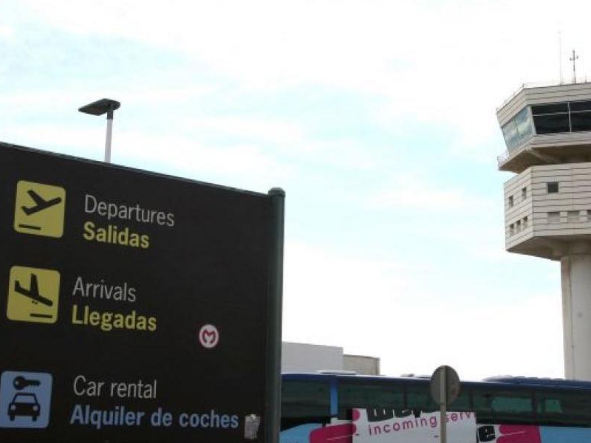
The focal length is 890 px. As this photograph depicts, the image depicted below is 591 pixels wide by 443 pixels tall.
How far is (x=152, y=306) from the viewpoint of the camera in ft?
21.2

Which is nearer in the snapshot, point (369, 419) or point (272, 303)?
point (272, 303)

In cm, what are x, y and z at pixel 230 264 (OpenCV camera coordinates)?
(-50, 33, 683)

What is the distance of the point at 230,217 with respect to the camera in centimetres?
691

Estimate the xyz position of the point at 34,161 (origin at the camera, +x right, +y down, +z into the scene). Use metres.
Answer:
(-1.77, -0.41, 6.10)

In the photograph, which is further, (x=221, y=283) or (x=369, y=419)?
(x=369, y=419)

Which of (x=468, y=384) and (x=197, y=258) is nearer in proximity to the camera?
(x=197, y=258)

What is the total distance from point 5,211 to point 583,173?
49.3 m

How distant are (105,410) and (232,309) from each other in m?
1.22

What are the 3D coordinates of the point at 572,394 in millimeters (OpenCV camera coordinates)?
(7980, 4985, 25650)

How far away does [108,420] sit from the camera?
6.22 m

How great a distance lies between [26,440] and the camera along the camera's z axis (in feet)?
19.4

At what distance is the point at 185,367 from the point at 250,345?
1.91ft

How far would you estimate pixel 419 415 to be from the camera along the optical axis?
2372 centimetres

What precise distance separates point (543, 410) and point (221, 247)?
20527 mm

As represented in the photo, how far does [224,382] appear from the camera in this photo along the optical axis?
679cm

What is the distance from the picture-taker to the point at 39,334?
598cm

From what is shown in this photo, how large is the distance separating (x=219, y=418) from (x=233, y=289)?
3.17 feet

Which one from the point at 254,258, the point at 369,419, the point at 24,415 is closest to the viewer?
the point at 24,415

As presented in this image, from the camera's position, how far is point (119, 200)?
646 cm

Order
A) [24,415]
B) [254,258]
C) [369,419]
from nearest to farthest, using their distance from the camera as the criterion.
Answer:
[24,415], [254,258], [369,419]

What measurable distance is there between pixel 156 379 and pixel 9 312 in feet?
3.83

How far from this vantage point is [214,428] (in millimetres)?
6671
